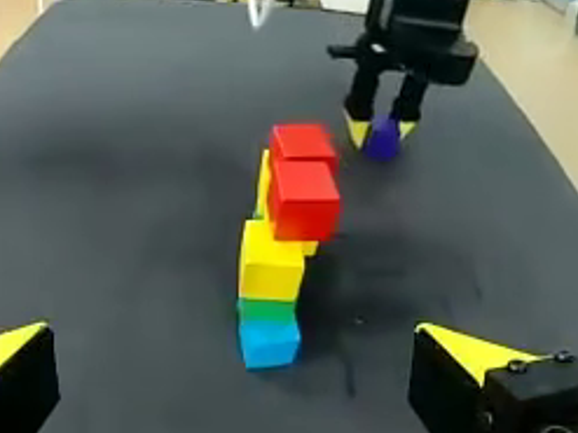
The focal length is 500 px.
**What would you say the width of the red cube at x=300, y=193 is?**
1.3 in

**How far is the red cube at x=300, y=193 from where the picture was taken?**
9.4 in

